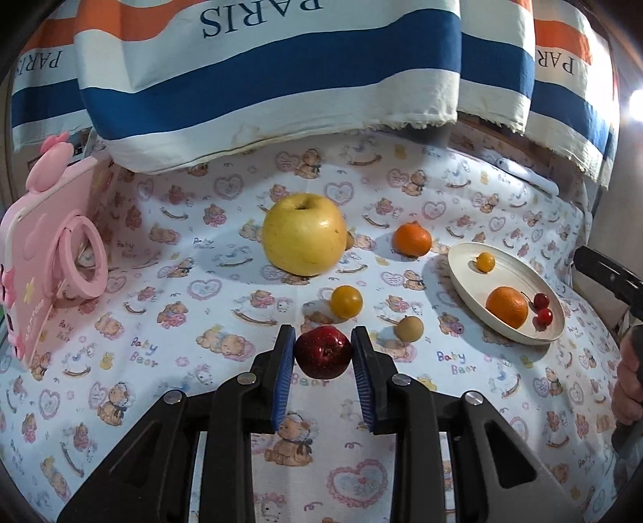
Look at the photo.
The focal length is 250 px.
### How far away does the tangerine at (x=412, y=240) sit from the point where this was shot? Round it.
The tangerine at (x=412, y=240) has a depth from the camera of 29 centimetres.

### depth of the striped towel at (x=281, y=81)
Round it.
The range from the camera to the striped towel at (x=281, y=81) is 17 centimetres.

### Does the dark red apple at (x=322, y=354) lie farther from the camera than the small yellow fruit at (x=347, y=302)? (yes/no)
no

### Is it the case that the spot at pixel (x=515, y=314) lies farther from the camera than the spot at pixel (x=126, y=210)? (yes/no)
no

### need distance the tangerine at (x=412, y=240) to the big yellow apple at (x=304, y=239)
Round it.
The straight-line distance between the tangerine at (x=412, y=240) and the big yellow apple at (x=304, y=239) is 15 centimetres.

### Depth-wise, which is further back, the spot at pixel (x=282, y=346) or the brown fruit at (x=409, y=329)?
Ranking the spot at pixel (x=282, y=346) and the brown fruit at (x=409, y=329) by depth, the farther comes out as the brown fruit at (x=409, y=329).

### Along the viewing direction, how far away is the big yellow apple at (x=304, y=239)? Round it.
The camera sees the big yellow apple at (x=304, y=239) at a depth of 21 centimetres.

